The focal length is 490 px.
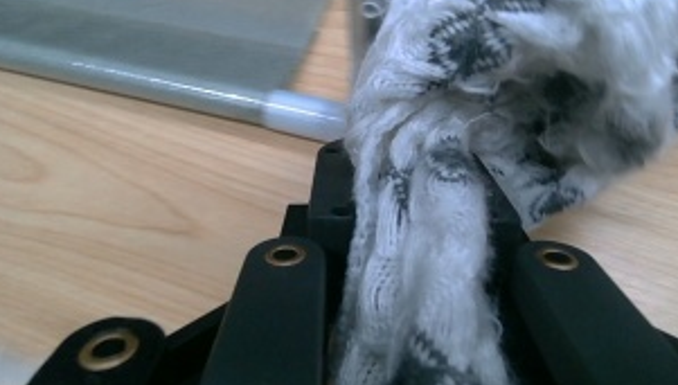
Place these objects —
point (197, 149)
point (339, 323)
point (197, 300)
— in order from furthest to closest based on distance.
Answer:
point (197, 149), point (197, 300), point (339, 323)

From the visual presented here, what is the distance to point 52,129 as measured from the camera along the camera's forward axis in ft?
0.47

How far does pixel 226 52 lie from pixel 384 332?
11.2 cm

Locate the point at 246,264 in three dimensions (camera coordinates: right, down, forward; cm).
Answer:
(-1.3, 1.0, 7.3)

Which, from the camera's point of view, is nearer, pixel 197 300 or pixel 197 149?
pixel 197 300

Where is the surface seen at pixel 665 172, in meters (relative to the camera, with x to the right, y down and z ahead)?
(0.087, -0.005, 0.127)

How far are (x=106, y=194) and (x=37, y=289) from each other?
0.091 feet

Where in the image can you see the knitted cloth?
(507, 109)

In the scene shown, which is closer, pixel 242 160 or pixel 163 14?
pixel 242 160

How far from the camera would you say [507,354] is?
0.224 feet

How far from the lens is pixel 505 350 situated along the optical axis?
0.07 m

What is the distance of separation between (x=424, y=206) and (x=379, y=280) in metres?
0.01

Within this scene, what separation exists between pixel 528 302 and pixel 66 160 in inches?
4.97

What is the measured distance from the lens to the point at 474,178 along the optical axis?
8.2 cm

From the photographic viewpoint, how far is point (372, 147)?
88 millimetres

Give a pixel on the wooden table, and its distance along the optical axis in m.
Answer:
(46,221), 0.130 m

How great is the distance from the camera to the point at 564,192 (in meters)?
0.09

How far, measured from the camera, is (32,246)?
0.415 feet

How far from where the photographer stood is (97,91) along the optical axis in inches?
5.93
